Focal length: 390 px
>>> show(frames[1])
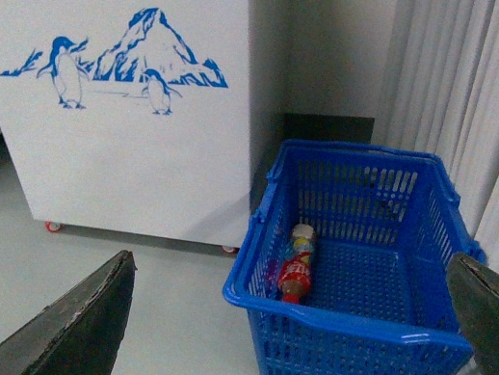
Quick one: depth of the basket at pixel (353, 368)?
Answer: 21.1 inches
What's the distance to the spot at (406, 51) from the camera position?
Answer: 37.9 inches
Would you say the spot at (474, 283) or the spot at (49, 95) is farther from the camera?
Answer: the spot at (49, 95)
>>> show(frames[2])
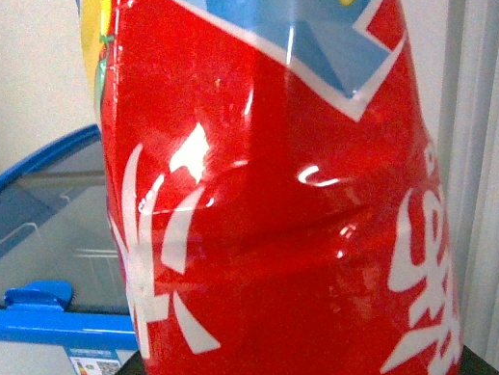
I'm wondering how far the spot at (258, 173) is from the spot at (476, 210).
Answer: 26.2 inches
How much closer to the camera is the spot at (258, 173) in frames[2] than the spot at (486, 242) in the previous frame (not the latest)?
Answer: 19.1 inches
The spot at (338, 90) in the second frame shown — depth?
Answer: 2.4 inches
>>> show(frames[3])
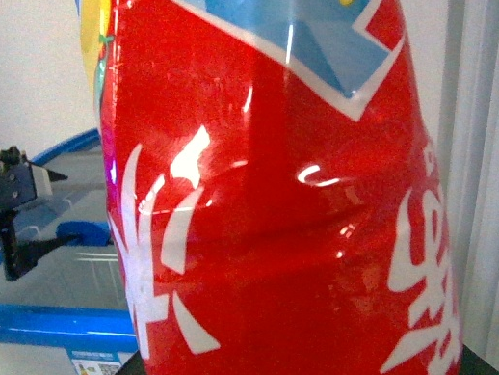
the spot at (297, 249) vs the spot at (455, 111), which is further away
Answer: the spot at (455, 111)
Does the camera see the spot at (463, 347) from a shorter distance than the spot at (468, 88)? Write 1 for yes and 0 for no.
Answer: 1
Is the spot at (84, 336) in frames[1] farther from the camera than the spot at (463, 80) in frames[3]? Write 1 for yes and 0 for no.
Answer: 0
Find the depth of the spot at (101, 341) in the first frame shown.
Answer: 3.3 inches
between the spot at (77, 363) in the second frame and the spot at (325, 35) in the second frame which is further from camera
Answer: the spot at (77, 363) in the second frame
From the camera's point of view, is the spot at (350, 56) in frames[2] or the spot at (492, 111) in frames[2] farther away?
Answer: the spot at (492, 111) in frames[2]
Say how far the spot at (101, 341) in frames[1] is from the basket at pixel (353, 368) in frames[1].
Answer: 21.0 inches
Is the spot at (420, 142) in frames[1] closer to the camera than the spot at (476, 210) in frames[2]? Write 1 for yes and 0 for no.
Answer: 0
